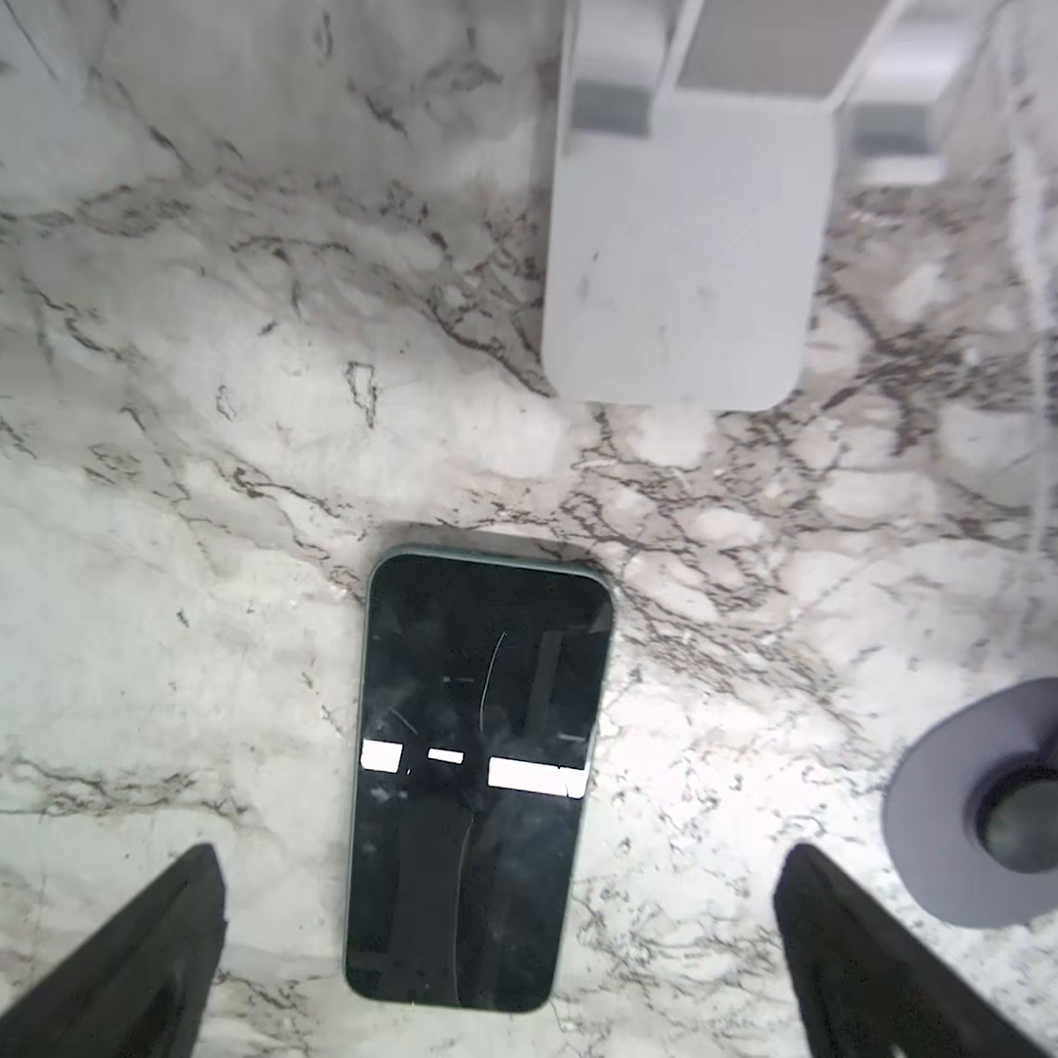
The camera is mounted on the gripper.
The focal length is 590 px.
Input: Camera distance of the phone at [486, 633]?
Output: I'd say 16.6 cm.
Input: the phone at [486, 633], width
Output: It measures about 6.9 cm.
